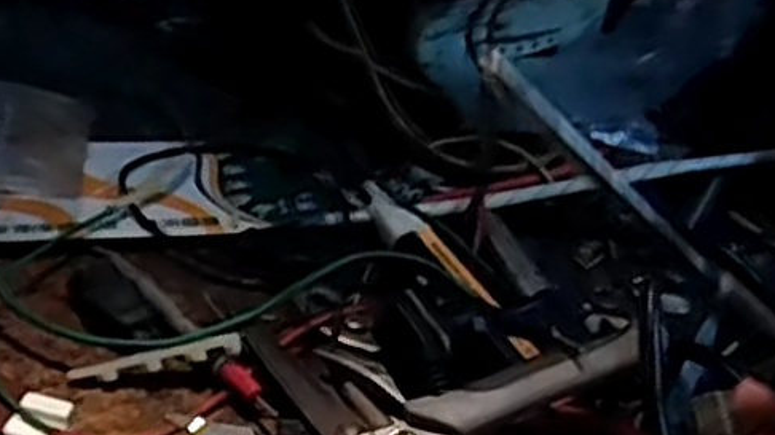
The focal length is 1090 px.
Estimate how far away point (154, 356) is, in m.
0.42
